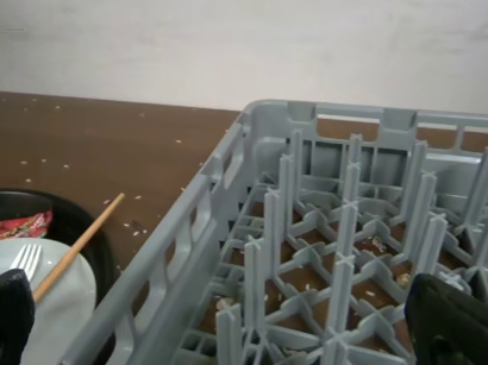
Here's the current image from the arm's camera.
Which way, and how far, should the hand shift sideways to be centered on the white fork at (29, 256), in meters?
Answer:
left by 0.167 m
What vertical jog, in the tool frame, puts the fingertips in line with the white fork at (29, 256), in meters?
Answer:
down by 0.158 m
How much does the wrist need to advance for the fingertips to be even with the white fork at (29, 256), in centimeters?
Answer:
20.1 cm
